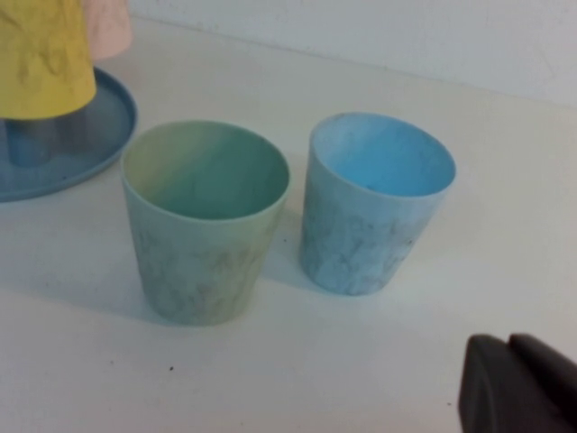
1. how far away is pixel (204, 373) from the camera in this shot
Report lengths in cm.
27.3 cm
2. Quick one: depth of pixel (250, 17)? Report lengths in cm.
56.5 cm
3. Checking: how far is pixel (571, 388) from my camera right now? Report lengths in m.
0.092 m
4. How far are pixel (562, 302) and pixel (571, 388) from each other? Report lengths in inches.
11.9 in
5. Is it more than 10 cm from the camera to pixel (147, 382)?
yes
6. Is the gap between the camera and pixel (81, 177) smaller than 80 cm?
yes
